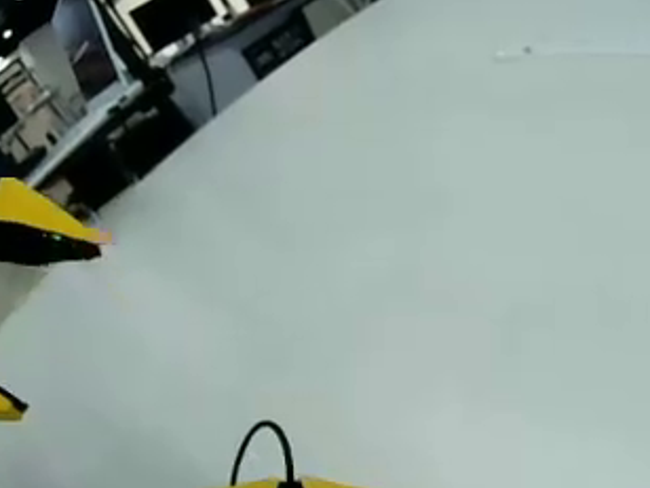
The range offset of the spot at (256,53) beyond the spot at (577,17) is 1534 millimeters.
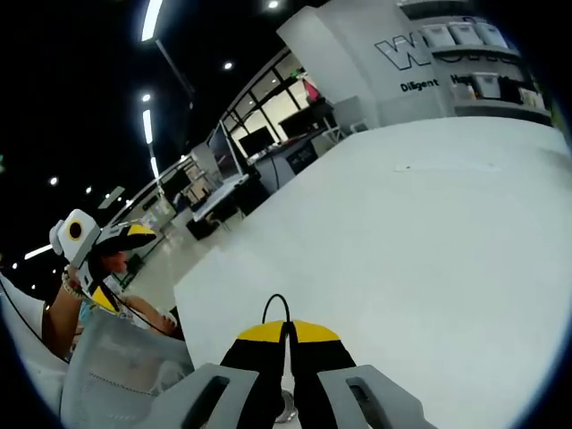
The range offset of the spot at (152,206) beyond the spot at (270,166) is 2033 millimeters.
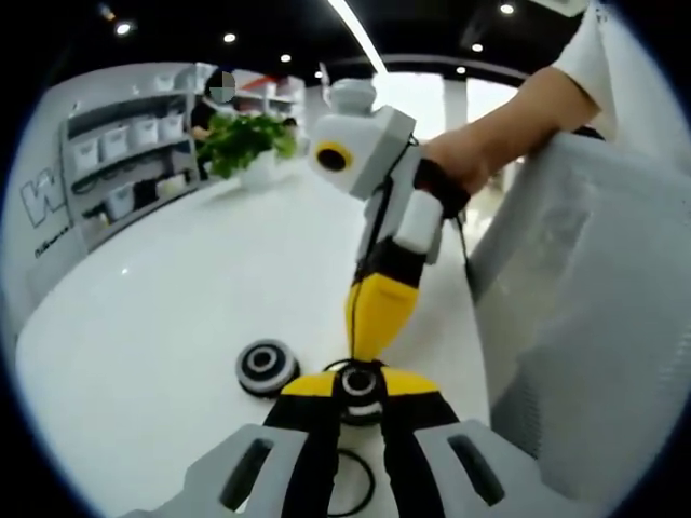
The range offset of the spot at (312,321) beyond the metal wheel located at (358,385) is 71 millimeters.
